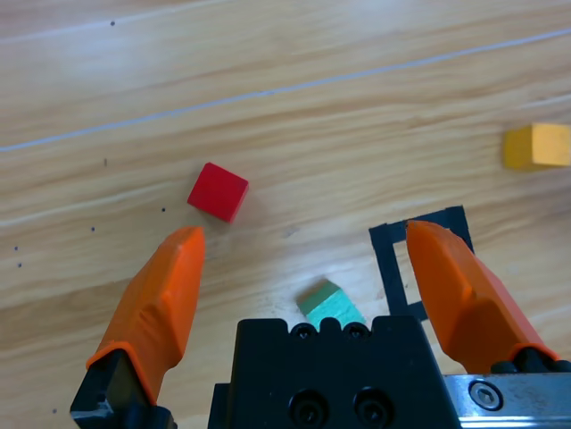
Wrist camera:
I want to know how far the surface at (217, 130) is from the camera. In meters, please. 0.339 meters
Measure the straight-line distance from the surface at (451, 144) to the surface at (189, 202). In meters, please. 0.267 meters
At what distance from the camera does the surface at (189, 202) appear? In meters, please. 0.294 meters
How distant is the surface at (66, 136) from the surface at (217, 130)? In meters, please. 0.141 meters
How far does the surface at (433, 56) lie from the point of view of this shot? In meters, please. 0.361 meters
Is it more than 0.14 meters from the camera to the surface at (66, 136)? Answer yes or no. yes
